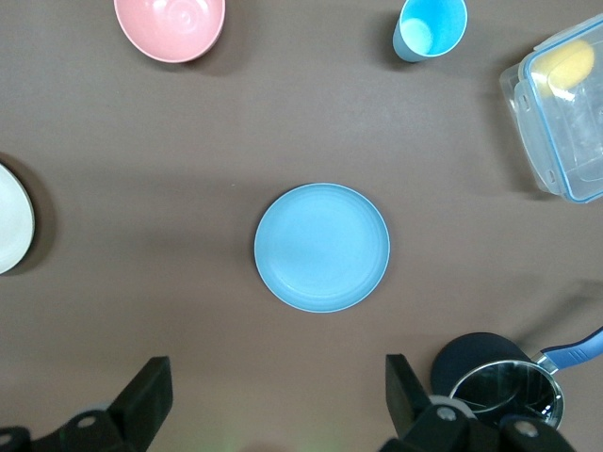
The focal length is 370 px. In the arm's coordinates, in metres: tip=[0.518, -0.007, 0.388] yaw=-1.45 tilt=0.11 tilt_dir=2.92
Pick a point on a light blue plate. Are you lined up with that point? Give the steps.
Light blue plate: pixel (321, 247)
Spot straight below the gripper: (303, 210)
Error right in the image ≈ 0.027 m
Error up in the image ≈ -0.057 m
Image right, in the arm's axes = (cos(yaw), sin(yaw)) = (cos(-1.45), sin(-1.45)) = (0.121, -0.993)
Image up, in the arm's axes = (-sin(yaw), cos(yaw)) = (0.993, 0.121)
Move = error right * image right + error up * image up = 0.027 * (0.121, -0.993) + (-0.057) * (0.993, 0.121) = (-0.053, -0.034) m
Goal = tip + move = (0.518, -0.007) + (-0.053, -0.034) = (0.465, -0.041) m
Length of the move = sqrt((-0.053)^2 + (-0.034)^2) = 0.063 m
Lined up (within 0.02 m)? 0.063 >= 0.02, so no
